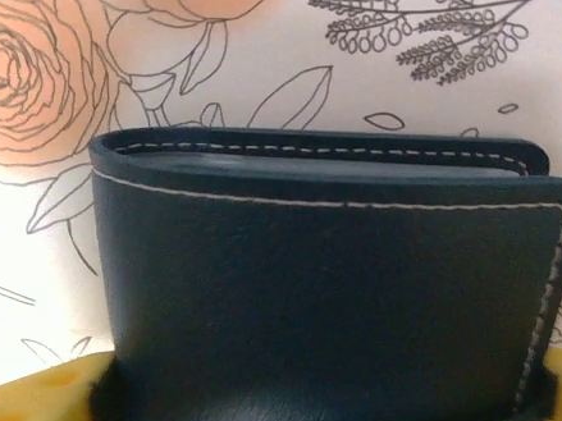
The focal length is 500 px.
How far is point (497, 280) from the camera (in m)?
0.069
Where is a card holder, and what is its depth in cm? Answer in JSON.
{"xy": [334, 302], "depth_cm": 6.8}
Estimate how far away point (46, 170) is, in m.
0.090
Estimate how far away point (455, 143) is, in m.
0.085
